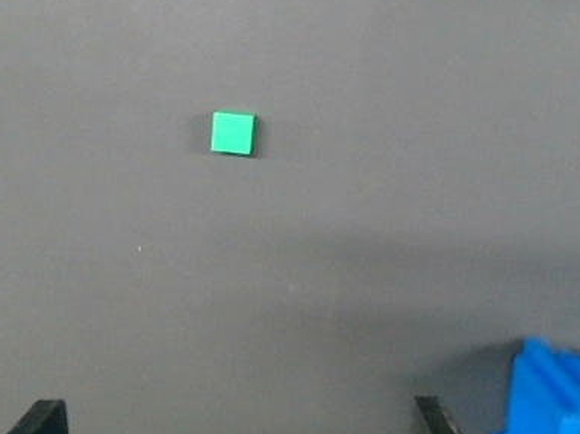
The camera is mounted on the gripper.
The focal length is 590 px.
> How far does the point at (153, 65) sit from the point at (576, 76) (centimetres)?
39.7 centimetres.
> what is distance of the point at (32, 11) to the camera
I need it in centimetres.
53.7 centimetres.
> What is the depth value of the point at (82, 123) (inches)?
22.1 inches.
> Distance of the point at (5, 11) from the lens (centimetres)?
53.7 centimetres.
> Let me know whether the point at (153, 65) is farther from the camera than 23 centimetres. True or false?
True.
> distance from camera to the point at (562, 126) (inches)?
22.2 inches.
